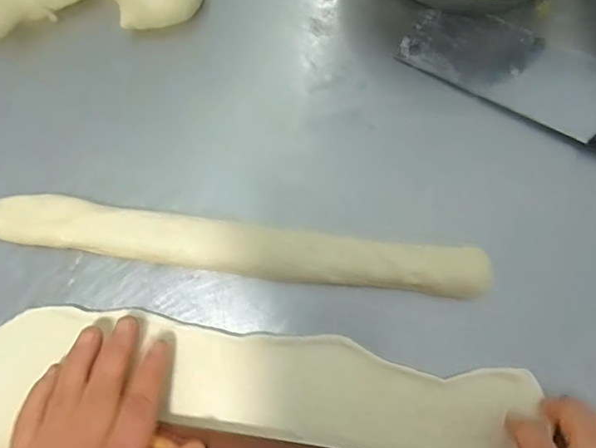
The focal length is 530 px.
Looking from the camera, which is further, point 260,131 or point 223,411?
point 260,131

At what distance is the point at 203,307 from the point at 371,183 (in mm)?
157

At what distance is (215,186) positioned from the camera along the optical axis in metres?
0.414

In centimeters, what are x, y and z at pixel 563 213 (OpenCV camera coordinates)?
(20.0, -0.8, 39.1)

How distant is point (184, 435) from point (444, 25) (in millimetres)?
356

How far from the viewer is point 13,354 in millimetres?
382

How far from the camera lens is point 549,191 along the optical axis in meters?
0.393

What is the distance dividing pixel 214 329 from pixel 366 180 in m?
0.158

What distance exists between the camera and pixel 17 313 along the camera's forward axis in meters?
0.389

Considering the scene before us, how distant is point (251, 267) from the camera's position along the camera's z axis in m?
0.376

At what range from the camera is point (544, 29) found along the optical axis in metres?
0.407

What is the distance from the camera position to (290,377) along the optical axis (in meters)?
0.360

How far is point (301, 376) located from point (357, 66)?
23.9cm

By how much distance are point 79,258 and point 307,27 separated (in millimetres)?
251

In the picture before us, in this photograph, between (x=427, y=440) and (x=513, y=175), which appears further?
(x=513, y=175)

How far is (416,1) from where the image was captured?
42.0cm

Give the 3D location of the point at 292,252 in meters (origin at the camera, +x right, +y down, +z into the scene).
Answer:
(-0.004, 0.020, 0.370)

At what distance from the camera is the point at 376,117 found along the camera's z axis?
0.409 meters

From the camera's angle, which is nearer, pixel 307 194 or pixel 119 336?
pixel 119 336

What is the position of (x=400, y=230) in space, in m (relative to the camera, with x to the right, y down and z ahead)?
(0.080, 0.005, 0.411)

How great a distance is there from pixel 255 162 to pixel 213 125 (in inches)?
1.84
